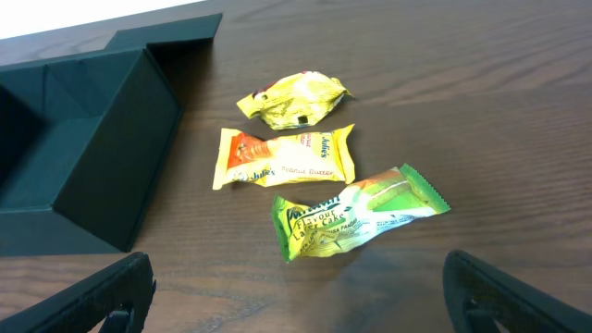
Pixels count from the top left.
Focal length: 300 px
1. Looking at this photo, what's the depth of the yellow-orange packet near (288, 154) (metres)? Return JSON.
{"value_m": 0.256}
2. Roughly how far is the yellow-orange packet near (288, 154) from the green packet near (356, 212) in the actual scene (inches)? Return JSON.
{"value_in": 3.2}
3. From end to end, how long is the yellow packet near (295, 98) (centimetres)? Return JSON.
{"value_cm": 8.6}
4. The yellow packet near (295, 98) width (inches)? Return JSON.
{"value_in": 2.1}
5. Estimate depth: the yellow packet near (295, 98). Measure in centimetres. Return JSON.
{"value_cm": 29.4}
